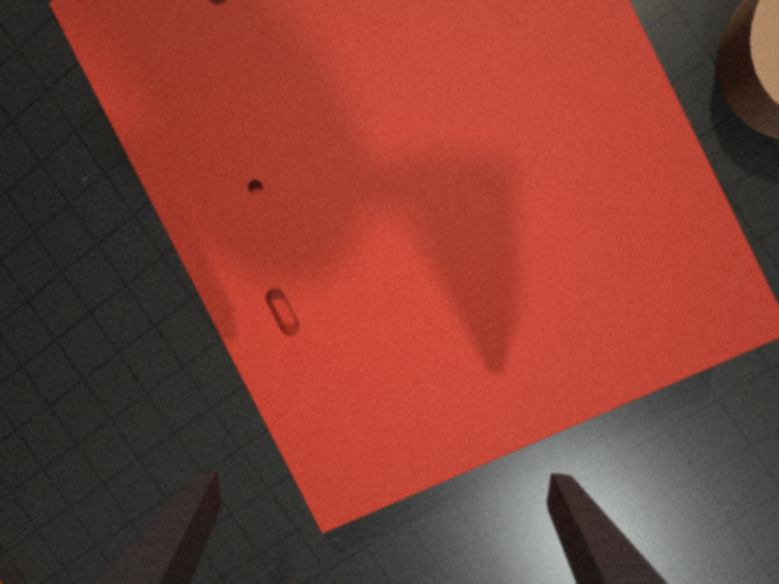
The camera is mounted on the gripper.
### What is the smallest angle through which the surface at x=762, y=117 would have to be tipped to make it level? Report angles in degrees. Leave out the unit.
90

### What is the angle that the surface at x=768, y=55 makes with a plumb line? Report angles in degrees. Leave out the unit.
90

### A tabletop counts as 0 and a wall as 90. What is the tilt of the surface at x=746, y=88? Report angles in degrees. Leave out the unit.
90

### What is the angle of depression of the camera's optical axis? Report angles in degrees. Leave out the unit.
81

